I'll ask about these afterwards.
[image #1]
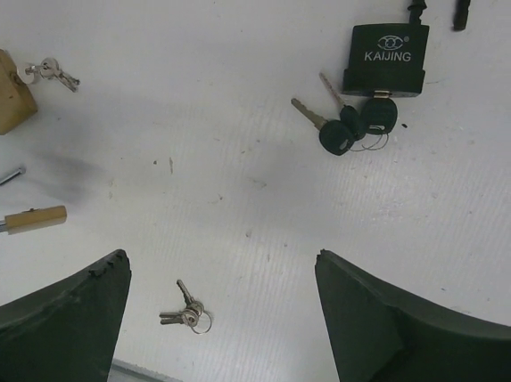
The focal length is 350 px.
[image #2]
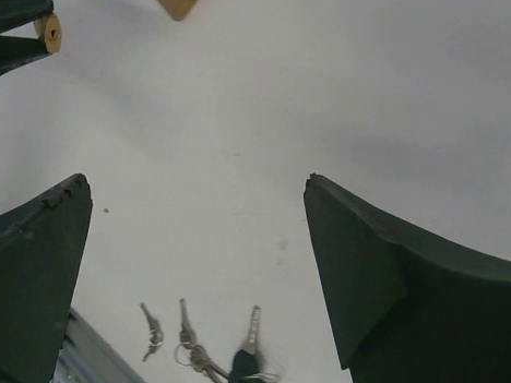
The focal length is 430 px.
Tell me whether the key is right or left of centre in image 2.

Left.

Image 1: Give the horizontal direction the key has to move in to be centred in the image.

Left.

